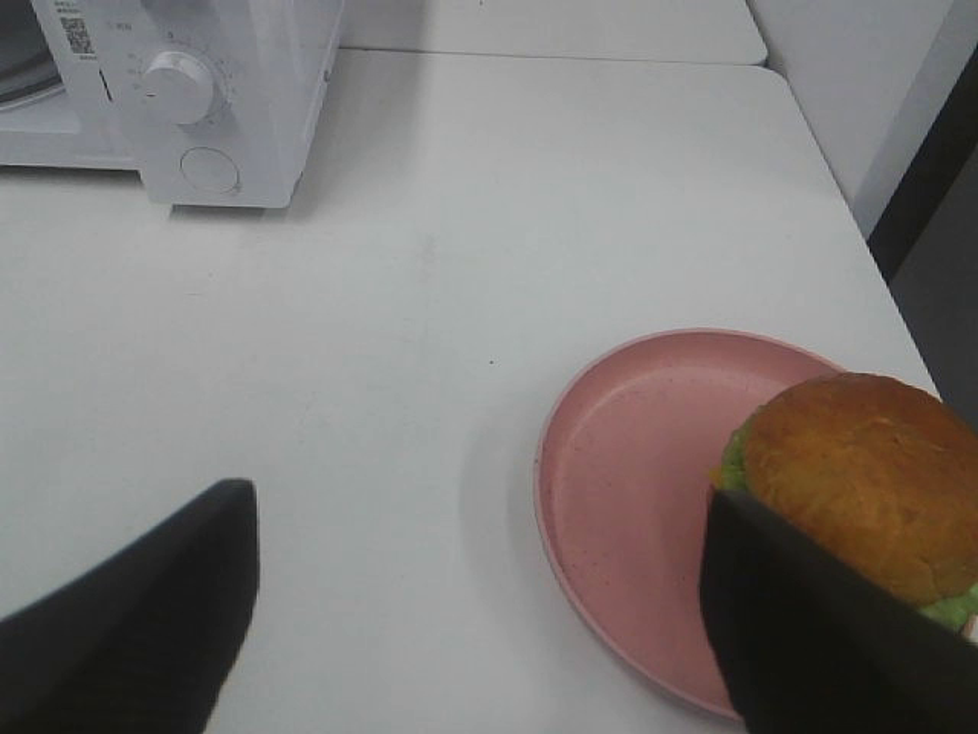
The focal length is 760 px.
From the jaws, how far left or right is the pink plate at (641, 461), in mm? 86 mm to the right
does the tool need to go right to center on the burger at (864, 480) Yes
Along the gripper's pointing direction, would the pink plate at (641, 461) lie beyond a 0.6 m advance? No
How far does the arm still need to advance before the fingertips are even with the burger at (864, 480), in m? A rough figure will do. 0.16 m
